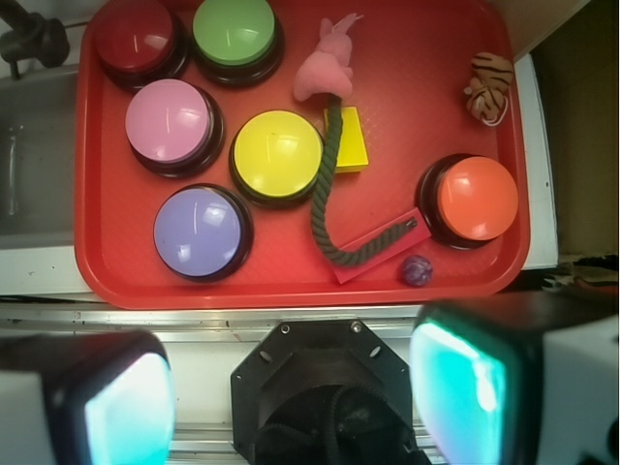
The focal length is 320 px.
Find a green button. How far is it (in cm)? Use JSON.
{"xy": [233, 29], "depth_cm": 26.8}
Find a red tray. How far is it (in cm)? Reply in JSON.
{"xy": [414, 46], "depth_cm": 30.4}
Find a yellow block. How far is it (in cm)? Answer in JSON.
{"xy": [352, 155], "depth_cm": 28.1}
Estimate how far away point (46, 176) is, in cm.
31.0
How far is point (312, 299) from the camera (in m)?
0.275
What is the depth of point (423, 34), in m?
0.305
